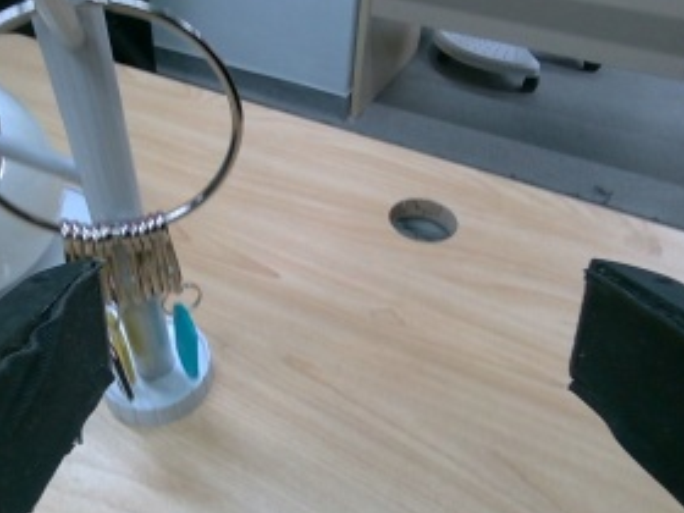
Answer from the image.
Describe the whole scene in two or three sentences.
A light wood-grain desktop with a round hole in it fills most of the view, and two dark gripper fingers reach in from the left and right edges. On the left, a pale upright stand with a round base stands beside a large metal ring holding a row of brass-coloured clips. Beyond the desk there is a grey floor, with part of a wheeled base visible near the top.

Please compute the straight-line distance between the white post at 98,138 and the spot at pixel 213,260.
19 cm

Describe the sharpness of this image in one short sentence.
The image is somewhat soft and low in resolution, but the main objects are still recognizable.

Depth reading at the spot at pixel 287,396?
28 cm

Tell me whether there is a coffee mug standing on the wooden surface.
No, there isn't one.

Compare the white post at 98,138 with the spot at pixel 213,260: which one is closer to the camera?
the white post at 98,138

